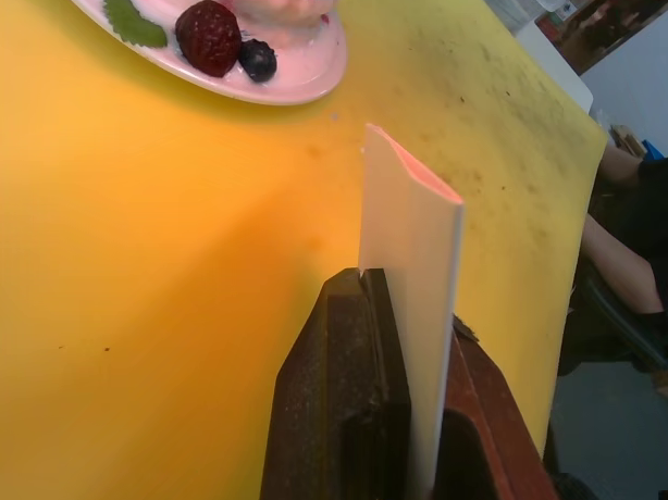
Relative to the camera, the surface at (x=137, y=376) sits at a depth of 3.3 in.
Comparing the surface at (x=406, y=309) with the surface at (x=189, y=54), the object at greater depth is the surface at (x=189, y=54).
The segment joining the surface at (x=87, y=269) and the surface at (x=137, y=376) has a length of 1.0 in.
